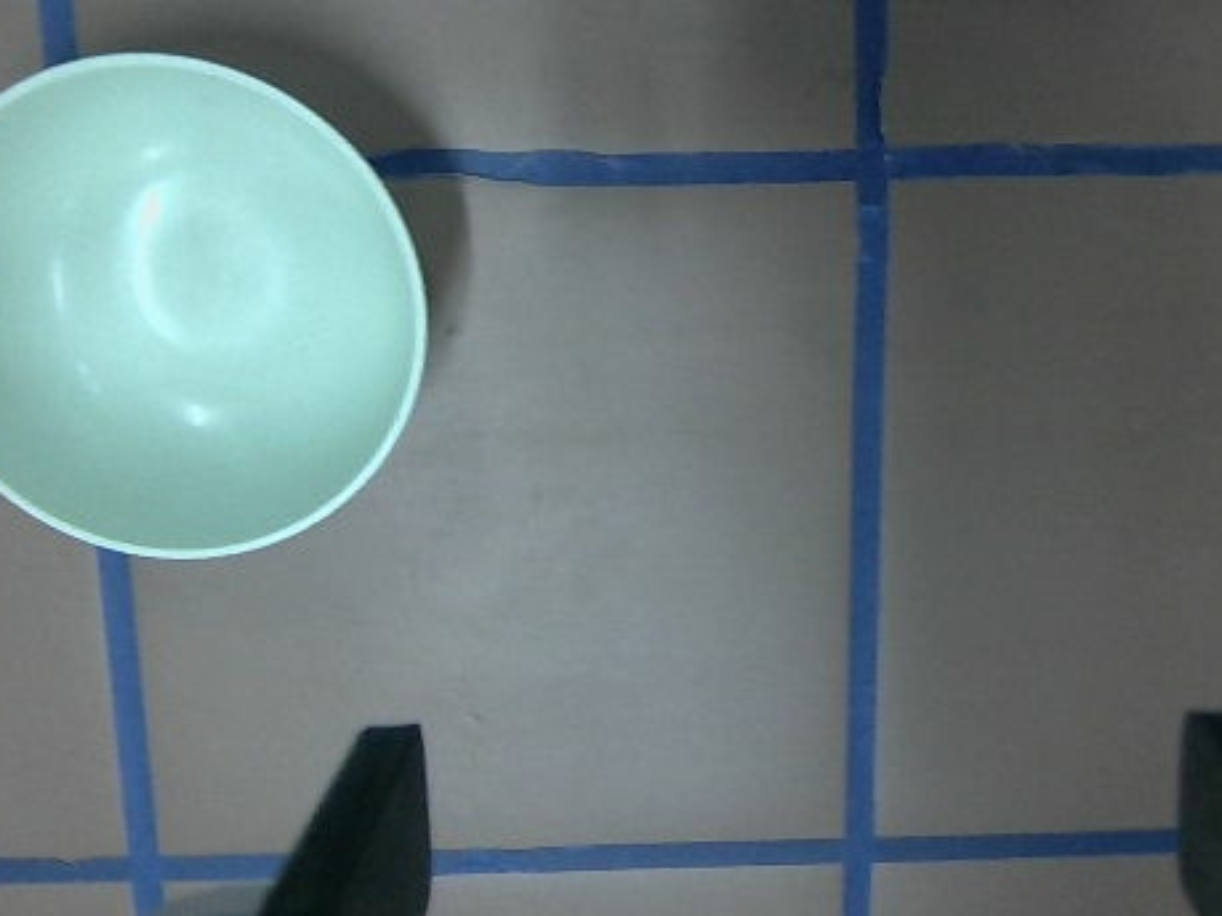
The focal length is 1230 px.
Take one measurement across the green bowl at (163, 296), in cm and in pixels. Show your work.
Real size ≈ 13.5 cm
Edge pixels: (162, 57), (162, 555)
Apparent size = 555 − 57 = 498 px
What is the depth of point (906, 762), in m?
0.427
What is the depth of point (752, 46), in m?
0.376
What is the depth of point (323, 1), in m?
0.367
